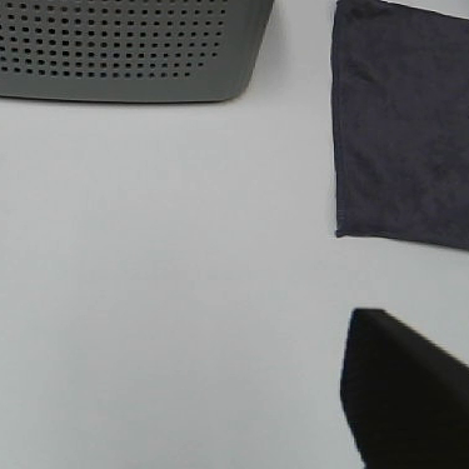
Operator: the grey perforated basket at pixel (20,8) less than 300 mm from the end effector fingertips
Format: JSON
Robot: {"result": false}
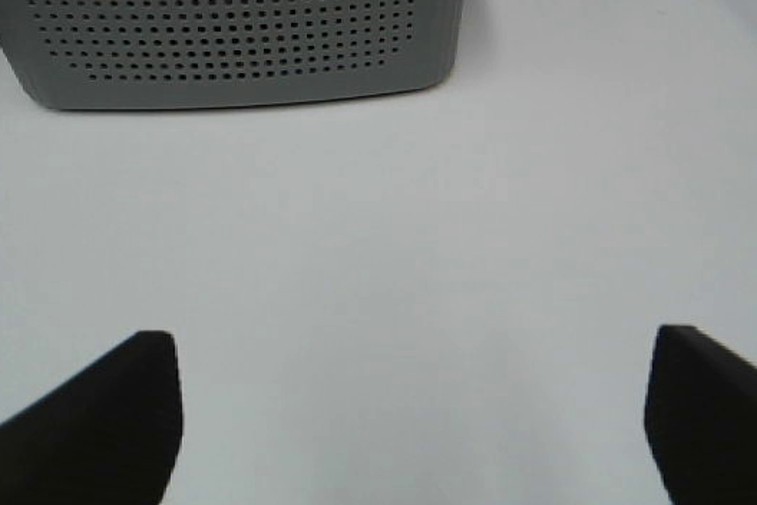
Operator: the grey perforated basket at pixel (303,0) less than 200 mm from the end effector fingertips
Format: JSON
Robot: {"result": false}
